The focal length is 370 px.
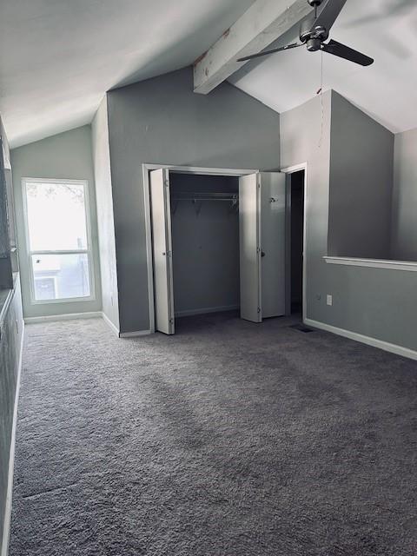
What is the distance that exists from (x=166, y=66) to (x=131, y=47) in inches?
45.4

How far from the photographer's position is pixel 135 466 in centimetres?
200

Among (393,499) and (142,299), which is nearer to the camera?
(393,499)

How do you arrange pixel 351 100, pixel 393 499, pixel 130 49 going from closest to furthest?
pixel 393 499 → pixel 130 49 → pixel 351 100

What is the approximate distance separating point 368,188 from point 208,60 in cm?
241

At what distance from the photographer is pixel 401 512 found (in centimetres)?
162

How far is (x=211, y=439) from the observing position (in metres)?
2.23

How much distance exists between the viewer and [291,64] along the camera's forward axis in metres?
4.07

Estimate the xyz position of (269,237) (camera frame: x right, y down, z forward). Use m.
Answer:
(0.84, -0.56, 5.09)

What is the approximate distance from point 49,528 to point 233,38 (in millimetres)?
3980

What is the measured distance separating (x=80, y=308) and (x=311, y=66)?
14.4 feet

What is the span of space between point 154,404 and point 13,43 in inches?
100

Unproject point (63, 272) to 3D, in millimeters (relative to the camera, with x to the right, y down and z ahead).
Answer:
(-2145, -84, 5480)

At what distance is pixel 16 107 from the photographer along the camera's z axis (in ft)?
11.4

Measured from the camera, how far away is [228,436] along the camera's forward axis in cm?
226

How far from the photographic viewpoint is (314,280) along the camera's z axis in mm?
4664

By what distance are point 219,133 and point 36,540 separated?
4522mm

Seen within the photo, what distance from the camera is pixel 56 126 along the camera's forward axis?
4.77m

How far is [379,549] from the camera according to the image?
1.44m

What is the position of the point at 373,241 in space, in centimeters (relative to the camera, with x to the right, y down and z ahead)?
(205, -45, 461)

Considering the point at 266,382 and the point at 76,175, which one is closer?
the point at 266,382

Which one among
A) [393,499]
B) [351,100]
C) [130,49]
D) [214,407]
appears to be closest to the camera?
[393,499]

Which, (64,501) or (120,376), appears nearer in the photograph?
(64,501)
